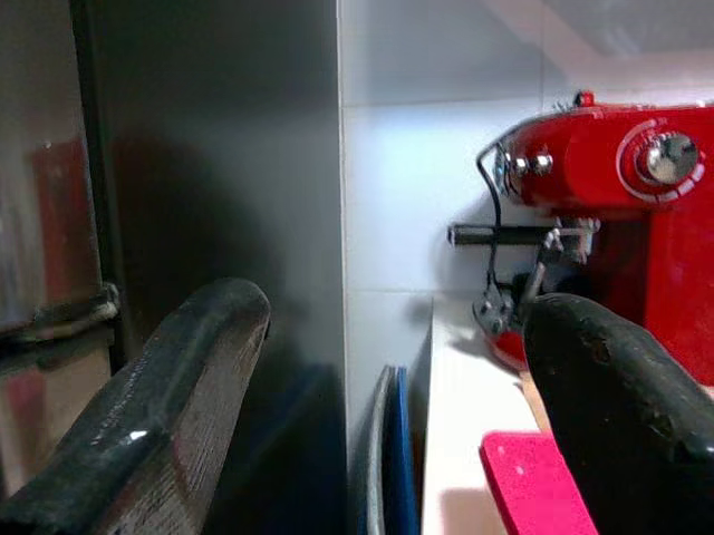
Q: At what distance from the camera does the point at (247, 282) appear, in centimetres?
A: 9.4 cm from the camera.
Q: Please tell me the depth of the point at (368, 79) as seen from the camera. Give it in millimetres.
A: 624 mm or so.
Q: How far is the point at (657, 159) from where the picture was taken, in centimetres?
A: I'd say 38.0 cm.
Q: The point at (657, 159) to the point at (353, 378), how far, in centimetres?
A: Around 49.8 cm.
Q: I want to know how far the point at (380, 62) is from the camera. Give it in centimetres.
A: 61.8 cm or so.
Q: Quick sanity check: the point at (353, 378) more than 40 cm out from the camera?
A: yep
